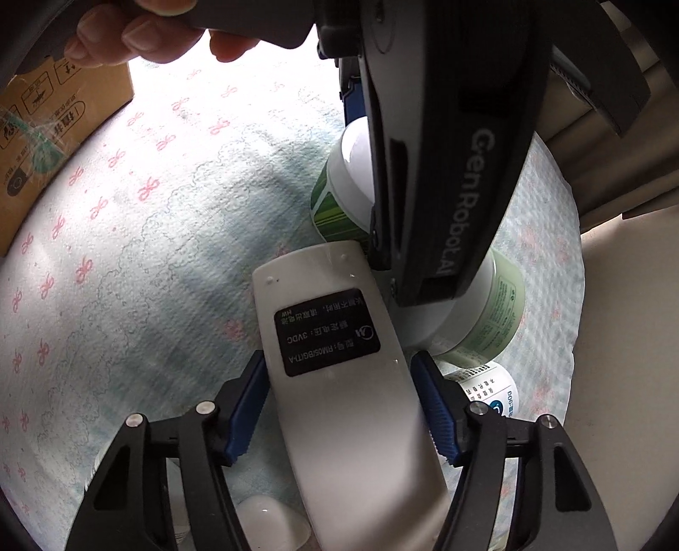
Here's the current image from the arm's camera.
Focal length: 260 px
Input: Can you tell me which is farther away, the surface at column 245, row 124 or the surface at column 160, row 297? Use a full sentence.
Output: Seen from the camera, of the surface at column 245, row 124 and the surface at column 160, row 297 the further one is the surface at column 245, row 124.
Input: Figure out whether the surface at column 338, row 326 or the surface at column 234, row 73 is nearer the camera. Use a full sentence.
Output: Depth-wise, of the surface at column 234, row 73 and the surface at column 338, row 326, the nearer is the surface at column 338, row 326.
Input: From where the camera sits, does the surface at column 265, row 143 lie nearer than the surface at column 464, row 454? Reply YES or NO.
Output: NO
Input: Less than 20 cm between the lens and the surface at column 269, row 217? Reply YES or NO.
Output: YES
